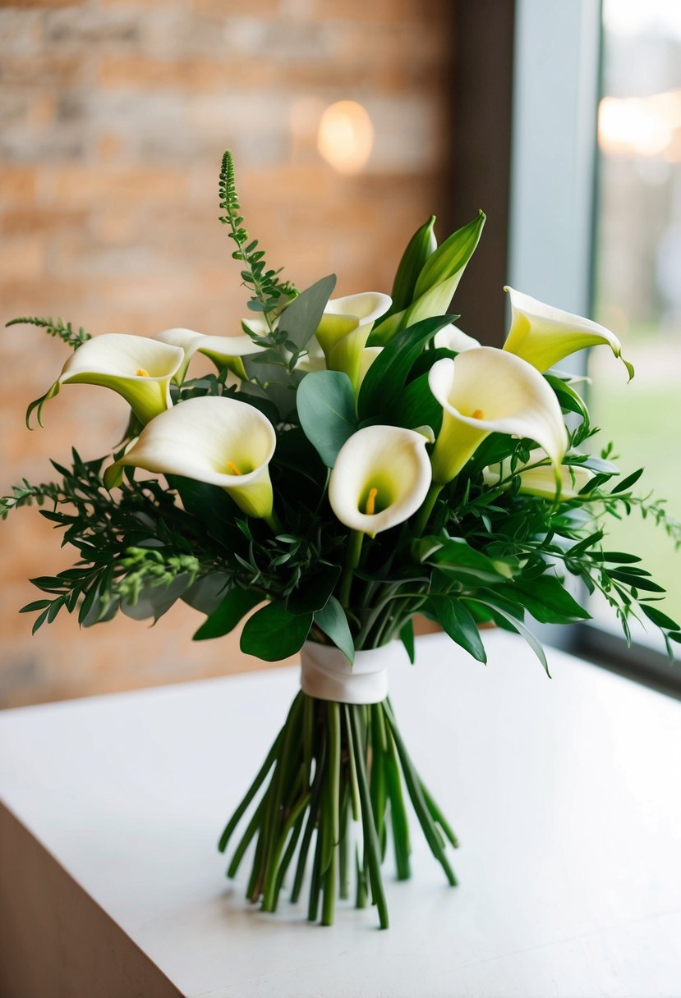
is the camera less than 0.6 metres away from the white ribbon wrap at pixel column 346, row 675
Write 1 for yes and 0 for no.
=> 0
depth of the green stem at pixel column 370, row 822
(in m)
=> Around 1.130 metres.
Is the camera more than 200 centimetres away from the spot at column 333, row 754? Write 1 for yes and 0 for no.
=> 0
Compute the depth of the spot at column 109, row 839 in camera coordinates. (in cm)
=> Close to 129.6 centimetres.
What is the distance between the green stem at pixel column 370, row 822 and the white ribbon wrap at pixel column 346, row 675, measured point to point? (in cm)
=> Just about 10.7 centimetres.
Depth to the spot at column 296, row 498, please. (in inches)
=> 43.4 inches.
